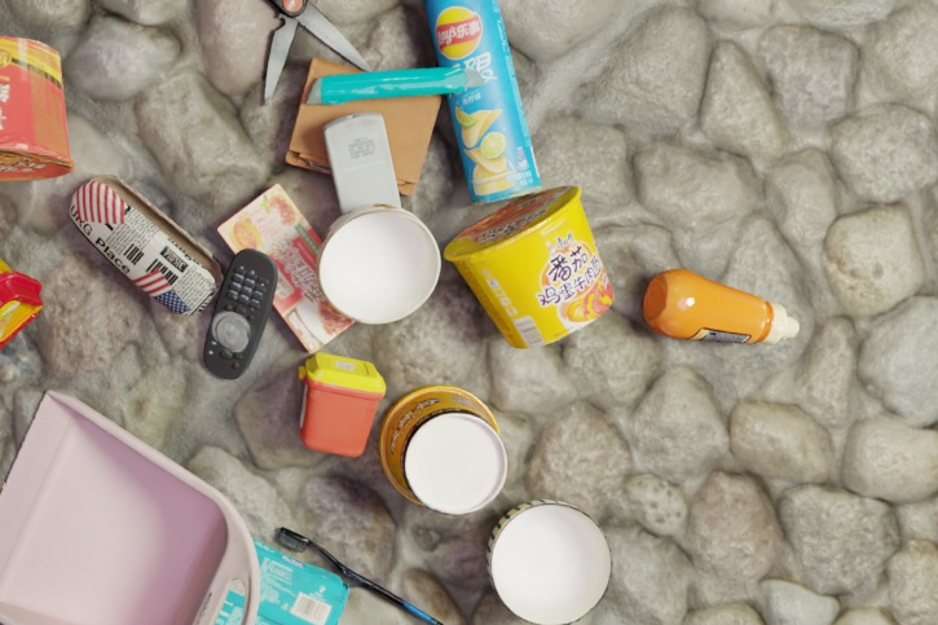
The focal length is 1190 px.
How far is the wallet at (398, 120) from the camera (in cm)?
114.0
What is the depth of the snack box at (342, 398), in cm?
111.8
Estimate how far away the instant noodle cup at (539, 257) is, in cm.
110.3
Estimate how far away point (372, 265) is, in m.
1.073
